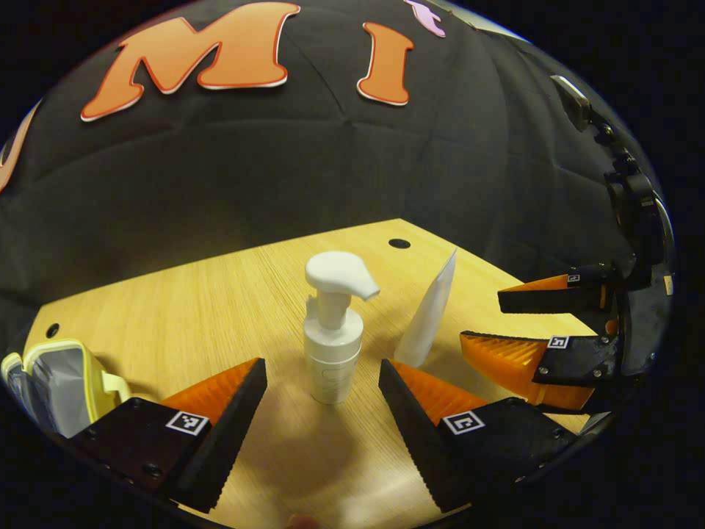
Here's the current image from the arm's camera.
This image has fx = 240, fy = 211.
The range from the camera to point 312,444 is 15.3 cm.
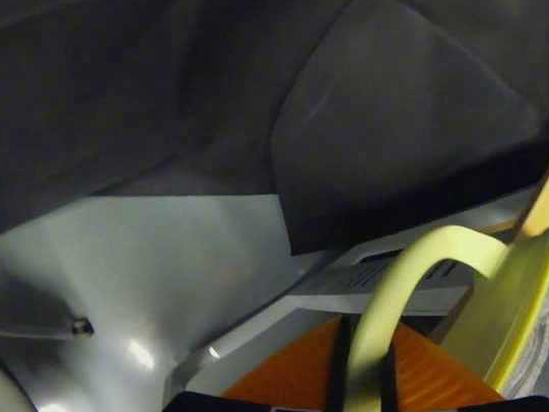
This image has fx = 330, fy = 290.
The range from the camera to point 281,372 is 10.4 cm.
